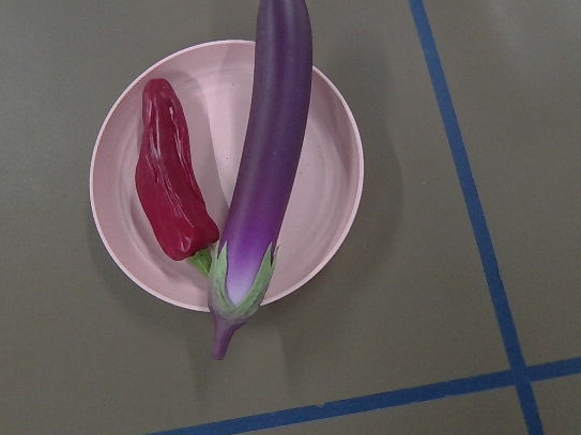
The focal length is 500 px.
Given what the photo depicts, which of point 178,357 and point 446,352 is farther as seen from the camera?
point 178,357

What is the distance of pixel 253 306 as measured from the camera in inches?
12.17

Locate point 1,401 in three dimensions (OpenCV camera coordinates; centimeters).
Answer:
(-21.9, 13.9, 37.5)

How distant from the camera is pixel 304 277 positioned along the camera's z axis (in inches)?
13.41

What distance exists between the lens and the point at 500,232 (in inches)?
13.78

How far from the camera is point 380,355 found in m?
0.35

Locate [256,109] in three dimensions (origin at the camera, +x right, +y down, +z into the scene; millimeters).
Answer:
(-23, -71, 326)

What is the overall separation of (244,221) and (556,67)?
25.7cm

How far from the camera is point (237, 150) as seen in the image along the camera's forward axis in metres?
0.38

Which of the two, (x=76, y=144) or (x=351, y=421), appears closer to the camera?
(x=351, y=421)

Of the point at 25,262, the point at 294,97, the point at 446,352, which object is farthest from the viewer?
the point at 25,262

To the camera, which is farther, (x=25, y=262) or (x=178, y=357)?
(x=25, y=262)

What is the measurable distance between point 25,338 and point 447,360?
12.33 inches

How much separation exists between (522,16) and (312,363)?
0.30m

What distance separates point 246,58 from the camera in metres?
0.38

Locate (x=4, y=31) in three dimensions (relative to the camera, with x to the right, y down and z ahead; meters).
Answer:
(-0.253, -0.165, 0.430)

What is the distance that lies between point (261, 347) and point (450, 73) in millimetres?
247

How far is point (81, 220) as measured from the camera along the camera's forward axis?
0.39 metres

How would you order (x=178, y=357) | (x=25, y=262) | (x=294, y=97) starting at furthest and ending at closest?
(x=25, y=262) > (x=178, y=357) > (x=294, y=97)

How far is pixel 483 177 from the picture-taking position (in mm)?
358

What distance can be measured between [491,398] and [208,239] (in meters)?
0.22

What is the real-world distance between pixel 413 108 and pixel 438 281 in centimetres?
12.9

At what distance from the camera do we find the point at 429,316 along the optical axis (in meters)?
0.35
